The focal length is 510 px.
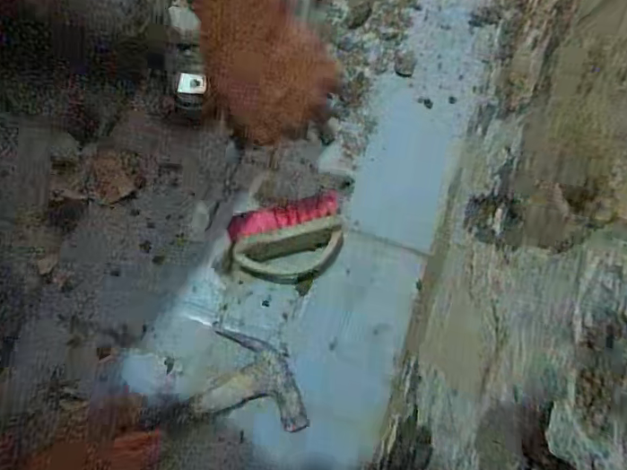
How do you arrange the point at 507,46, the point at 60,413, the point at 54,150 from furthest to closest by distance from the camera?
1. the point at 507,46
2. the point at 54,150
3. the point at 60,413

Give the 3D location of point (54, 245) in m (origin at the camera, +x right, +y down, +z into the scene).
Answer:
(-0.286, 0.011, 0.542)

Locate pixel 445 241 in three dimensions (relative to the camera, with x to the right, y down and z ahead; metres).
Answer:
(0.149, 0.008, 0.582)

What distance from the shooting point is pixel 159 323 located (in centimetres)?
53.9

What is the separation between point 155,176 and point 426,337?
0.35m

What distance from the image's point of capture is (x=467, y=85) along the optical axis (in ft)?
2.03

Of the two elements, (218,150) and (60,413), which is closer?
(60,413)

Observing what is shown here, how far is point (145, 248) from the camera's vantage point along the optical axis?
1.829 ft

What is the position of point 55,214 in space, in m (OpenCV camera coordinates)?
(-0.288, -0.022, 0.549)

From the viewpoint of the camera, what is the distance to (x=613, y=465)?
0.793ft

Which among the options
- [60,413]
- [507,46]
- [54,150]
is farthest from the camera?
[507,46]

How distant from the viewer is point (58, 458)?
473 millimetres

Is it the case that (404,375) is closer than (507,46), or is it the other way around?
(404,375)

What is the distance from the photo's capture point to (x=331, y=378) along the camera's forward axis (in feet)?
1.77

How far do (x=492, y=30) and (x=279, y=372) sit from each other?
1.568 ft

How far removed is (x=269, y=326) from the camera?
544 mm

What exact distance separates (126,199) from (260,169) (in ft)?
0.52

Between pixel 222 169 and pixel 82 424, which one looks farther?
pixel 222 169

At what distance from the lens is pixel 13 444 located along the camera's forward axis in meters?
0.47

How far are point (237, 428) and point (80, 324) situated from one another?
0.658 ft

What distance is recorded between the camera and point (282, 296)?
0.55 m

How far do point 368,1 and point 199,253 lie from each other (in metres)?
0.38

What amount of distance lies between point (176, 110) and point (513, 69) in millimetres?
400
